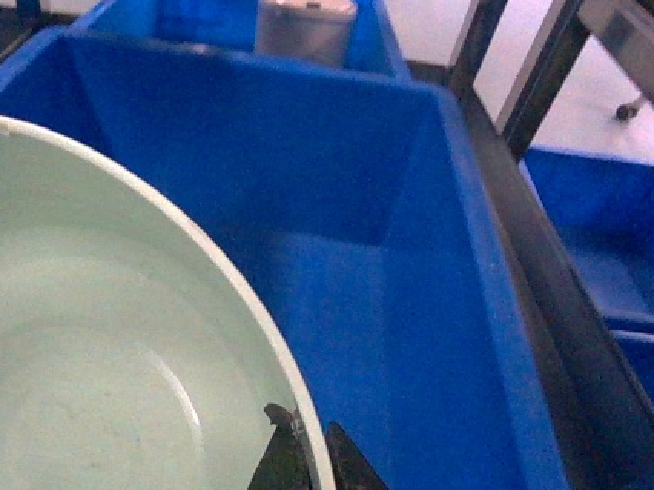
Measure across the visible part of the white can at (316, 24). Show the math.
Actual size ≈ 12.5 cm
Endpoints: (259, 14), (351, 31)
Apparent size = √((351 − 259)² + (31 − 14)²) = 94 px
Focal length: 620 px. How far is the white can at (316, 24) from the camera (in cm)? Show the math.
Distance = focal length × actual size / apparent size = 620 × 12.5 / 94 = 82.4 cm
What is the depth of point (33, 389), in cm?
12.4
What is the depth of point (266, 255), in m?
0.599
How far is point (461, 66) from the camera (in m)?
0.905
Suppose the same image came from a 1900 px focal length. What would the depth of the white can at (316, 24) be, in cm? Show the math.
Distance = focal length × actual size / apparent size = 1900 × 12.5 / 94 = 252.7 cm
